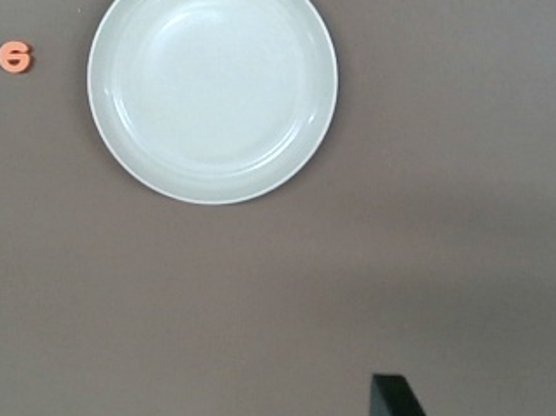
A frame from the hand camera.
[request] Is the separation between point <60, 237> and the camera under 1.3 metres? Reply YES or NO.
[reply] YES
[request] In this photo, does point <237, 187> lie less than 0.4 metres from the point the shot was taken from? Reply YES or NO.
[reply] NO
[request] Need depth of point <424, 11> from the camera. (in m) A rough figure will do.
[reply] ~0.55 metres
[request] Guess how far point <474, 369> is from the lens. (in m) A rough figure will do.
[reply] ~0.63 metres
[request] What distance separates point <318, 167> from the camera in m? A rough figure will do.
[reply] ~0.58 metres
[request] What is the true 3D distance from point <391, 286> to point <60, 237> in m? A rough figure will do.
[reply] ~0.29 metres
